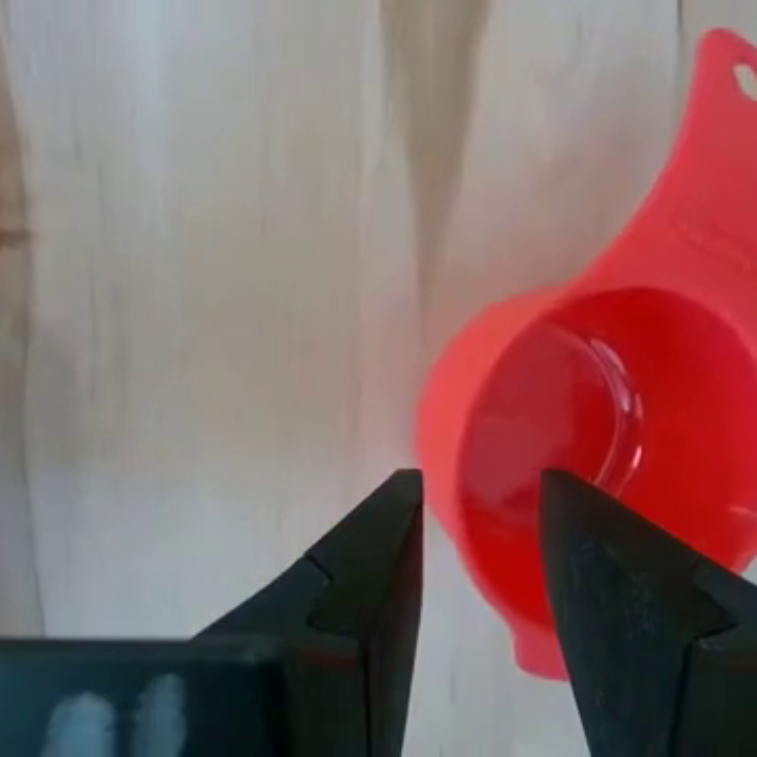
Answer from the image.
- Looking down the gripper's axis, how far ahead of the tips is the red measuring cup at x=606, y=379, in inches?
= 2.8
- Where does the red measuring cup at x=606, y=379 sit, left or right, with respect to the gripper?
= right
